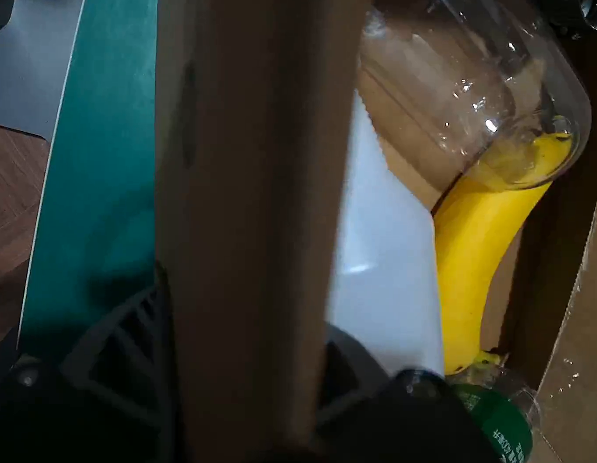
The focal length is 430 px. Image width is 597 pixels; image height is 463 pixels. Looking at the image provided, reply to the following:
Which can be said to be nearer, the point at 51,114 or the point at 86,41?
the point at 86,41

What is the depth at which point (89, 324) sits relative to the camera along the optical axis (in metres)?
0.339

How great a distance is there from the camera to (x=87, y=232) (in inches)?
12.51

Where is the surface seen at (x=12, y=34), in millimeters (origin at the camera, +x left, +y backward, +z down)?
(642, -810, -441)

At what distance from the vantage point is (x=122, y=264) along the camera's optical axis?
1.088ft

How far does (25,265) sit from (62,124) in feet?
3.126

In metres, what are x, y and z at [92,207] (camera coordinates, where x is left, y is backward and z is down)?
(0.159, -0.314, -0.016)

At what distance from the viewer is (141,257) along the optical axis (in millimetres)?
334

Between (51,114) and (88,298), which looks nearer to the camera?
(88,298)

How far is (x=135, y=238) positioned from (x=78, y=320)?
0.087 m

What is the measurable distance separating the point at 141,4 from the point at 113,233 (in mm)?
179

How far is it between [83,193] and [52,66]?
0.752 m

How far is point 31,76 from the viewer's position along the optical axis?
33.35 inches

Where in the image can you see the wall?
(253, 48)

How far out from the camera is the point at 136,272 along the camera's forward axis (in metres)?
0.337

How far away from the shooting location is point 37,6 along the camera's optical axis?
807 mm

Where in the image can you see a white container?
(380, 278)

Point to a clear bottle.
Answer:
(472, 85)

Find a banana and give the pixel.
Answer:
(477, 243)

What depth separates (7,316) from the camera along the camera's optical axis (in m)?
1.073
